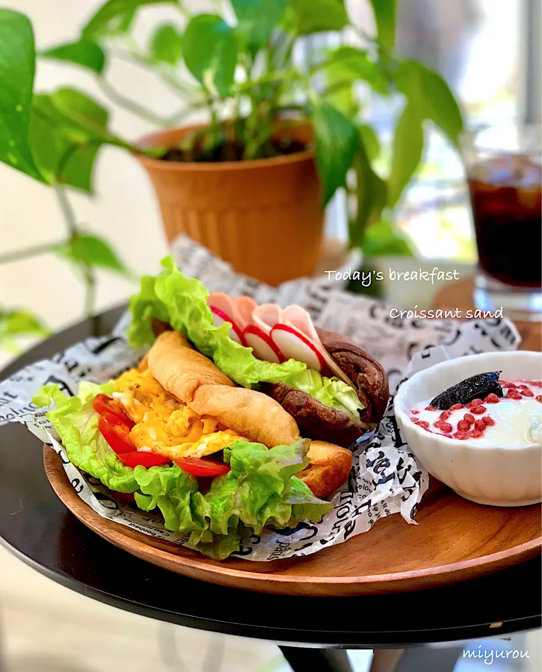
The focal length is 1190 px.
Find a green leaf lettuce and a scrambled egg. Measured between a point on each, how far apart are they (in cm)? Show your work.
Green leaf lettuce: pixel (178, 489), depth ≈ 54.3 cm
Scrambled egg: pixel (167, 419), depth ≈ 58.5 cm
Gap across the image ≈ 3.0 cm
Depth gap = 58.5 - 54.3 = 4.2 cm
Straight-line distance = √(gap across the image² + depth gap²) = √(3.0² + 4.2²) = 5.2 cm
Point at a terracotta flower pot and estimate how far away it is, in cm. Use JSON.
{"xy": [244, 207], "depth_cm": 83.0}
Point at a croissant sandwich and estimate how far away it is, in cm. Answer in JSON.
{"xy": [197, 449], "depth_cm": 55.6}
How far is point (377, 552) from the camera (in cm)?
54.2
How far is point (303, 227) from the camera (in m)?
0.859
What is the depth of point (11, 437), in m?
0.664
